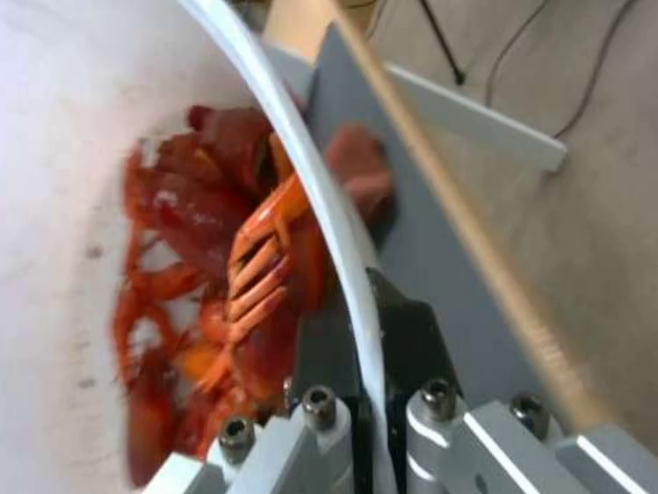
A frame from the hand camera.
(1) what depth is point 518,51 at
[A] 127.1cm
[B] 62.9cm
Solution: [A] 127.1cm
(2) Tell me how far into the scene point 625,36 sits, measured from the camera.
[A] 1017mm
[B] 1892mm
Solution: [A] 1017mm
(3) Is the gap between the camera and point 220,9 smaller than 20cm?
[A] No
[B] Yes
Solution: [B] Yes
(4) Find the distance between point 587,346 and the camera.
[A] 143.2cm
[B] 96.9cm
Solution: [B] 96.9cm
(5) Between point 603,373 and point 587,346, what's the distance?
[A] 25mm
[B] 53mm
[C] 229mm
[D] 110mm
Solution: [B] 53mm
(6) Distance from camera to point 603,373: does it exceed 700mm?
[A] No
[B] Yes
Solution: [B] Yes
